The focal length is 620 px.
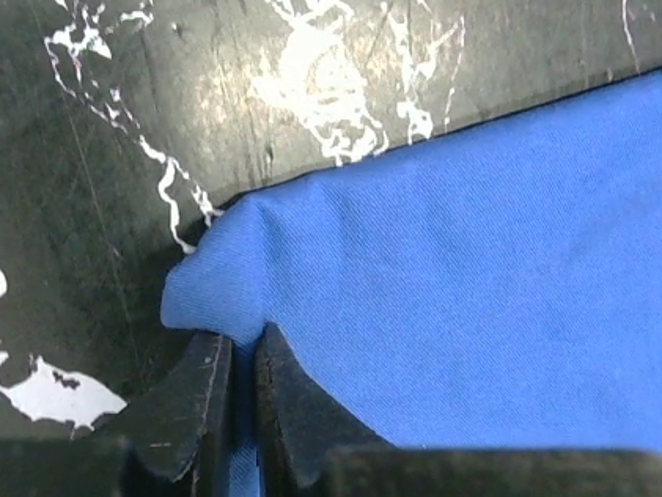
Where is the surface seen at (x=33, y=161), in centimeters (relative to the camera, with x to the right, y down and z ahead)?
(-6.4, -1.9, 12.6)

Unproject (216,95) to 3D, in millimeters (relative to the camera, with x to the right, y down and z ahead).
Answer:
(-26, -34, 136)

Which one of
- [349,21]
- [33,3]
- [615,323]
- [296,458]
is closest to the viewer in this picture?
[296,458]

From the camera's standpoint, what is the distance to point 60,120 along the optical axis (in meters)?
0.13

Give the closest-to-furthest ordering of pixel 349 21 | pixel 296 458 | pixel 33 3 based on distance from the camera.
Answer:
pixel 296 458 → pixel 33 3 → pixel 349 21

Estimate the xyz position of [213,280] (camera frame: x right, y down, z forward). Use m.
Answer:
(-0.026, 0.007, 0.133)

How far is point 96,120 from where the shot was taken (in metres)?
0.13

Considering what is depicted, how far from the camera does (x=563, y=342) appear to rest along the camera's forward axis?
0.570 ft

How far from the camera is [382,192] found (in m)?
0.15

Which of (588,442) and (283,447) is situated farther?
(588,442)

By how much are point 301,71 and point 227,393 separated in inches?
3.05

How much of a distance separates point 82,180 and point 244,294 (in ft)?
0.14

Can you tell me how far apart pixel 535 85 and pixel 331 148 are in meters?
0.06

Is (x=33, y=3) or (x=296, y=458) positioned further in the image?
(x=33, y=3)

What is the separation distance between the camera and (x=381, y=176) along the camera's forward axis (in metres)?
0.15

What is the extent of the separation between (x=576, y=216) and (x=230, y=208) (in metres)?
0.09

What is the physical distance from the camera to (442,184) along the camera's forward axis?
0.499ft

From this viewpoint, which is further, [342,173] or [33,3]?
[342,173]

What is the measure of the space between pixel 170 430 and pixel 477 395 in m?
0.11

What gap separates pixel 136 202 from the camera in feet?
0.44

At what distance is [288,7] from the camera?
0.452ft

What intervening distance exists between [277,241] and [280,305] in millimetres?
15

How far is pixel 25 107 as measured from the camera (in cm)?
12.4
